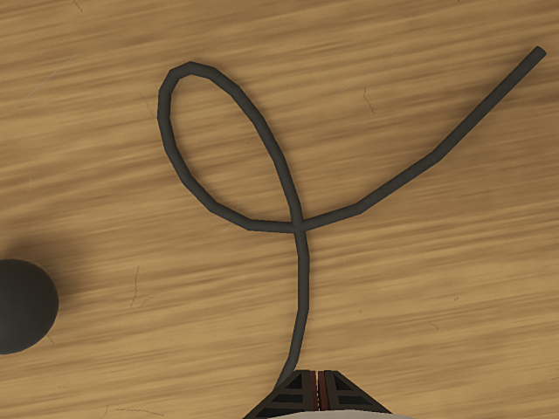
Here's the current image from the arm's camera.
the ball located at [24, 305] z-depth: 20.2 centimetres
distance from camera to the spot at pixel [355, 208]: 21.8 centimetres
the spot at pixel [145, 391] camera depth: 25.0 centimetres
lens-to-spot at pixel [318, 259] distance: 23.0 centimetres
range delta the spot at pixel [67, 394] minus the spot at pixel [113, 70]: 4.4 centimetres
